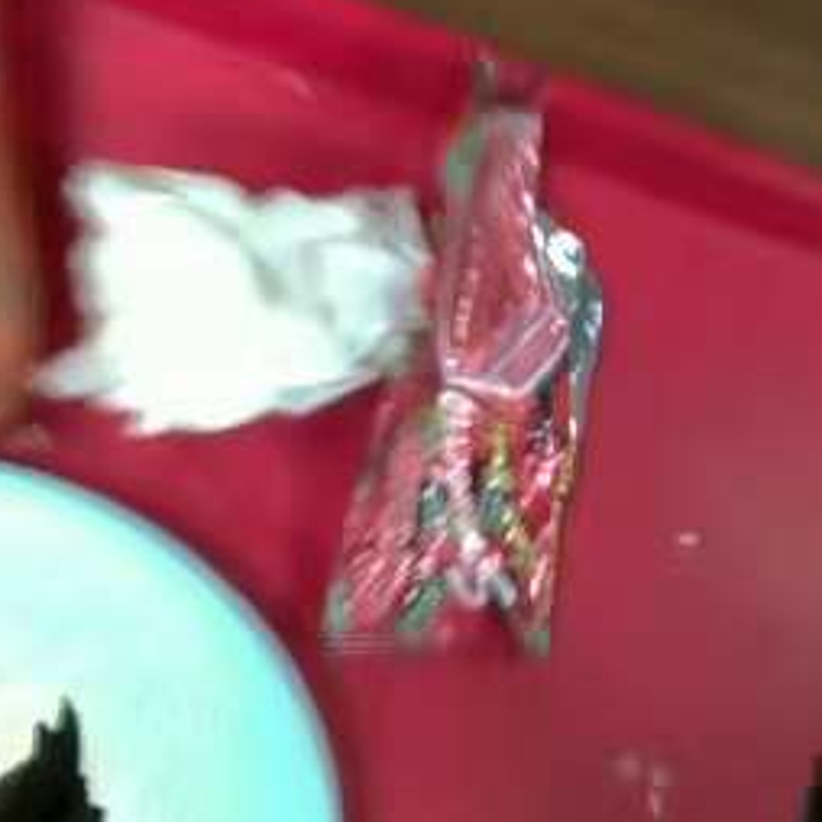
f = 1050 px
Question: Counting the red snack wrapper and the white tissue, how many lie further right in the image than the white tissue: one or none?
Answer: one

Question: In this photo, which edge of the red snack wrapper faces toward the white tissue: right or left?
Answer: left

